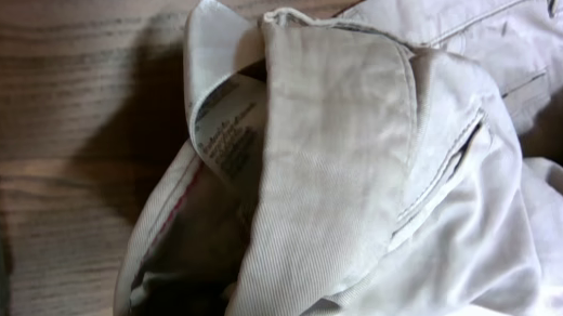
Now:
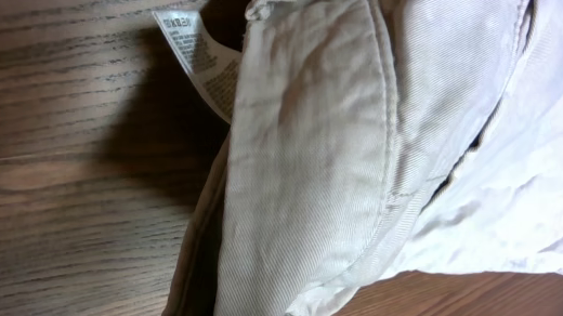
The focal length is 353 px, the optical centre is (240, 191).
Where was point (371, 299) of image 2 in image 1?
hidden
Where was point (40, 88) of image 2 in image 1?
[115, 91]
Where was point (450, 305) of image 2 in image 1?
out of view
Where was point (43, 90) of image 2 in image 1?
[118, 93]
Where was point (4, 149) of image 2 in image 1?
[77, 145]
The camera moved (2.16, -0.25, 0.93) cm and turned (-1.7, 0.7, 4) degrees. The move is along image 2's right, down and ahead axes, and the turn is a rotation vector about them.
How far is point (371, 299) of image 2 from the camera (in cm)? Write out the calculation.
In image 1: hidden, so can't triangulate
Estimated depth ~ 27.1 cm
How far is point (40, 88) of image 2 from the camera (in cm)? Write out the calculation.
In image 1: (115, 91)
Lens distortion: small
With the camera's turn undone = (115, 91) rotated by (1.7, -0.7, -4) degrees = (102, 88)
Parallax in x = 102 - 40 = 62 px
Pixels from centre = 102 - 240 = -138 px
Depth = (focal length * move right - pixels from centre * move ahead) / parallax = (353 * 2.16 - (-138) * 0.93) / 62 = (762.48 - (-128.34)) / 62 = 890.82 / 62 = 14.4 cm
